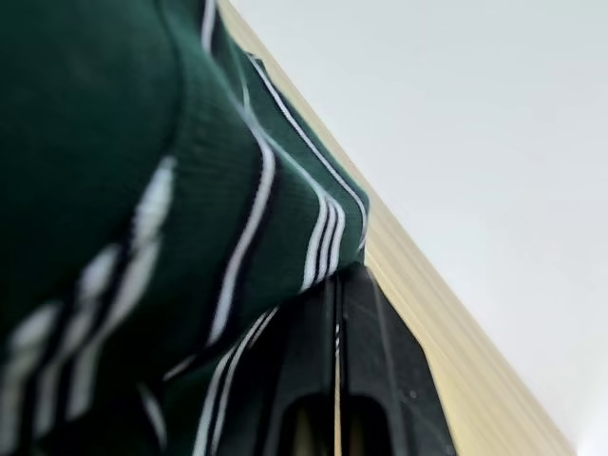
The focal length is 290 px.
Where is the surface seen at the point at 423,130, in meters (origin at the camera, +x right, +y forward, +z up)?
(0.169, 0.427, 0.168)

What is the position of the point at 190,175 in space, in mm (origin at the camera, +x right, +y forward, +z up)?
(-18, 43, 10)

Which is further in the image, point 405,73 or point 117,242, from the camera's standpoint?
point 405,73

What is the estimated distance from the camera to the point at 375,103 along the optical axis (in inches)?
17.61

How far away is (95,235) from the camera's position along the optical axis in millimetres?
40

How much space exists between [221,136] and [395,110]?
0.457m

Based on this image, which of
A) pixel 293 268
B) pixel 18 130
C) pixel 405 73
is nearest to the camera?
pixel 18 130

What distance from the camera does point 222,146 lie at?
0.149 ft

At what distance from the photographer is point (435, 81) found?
0.396 meters

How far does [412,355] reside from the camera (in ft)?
0.198

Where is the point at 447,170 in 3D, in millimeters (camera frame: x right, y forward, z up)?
(207, 430, 110)

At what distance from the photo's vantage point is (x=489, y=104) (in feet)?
1.224

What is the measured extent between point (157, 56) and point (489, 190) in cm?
46.7

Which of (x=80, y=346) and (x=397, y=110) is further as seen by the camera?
(x=397, y=110)

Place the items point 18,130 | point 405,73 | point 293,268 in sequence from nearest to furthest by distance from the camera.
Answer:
1. point 18,130
2. point 293,268
3. point 405,73

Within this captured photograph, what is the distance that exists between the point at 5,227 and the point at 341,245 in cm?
6.2

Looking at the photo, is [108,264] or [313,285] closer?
[108,264]

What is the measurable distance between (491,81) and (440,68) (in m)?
0.067

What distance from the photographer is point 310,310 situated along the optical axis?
6.6 cm

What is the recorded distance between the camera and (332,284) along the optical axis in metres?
0.072

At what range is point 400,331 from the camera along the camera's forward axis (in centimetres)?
6.4

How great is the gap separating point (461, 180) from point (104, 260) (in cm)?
47.0
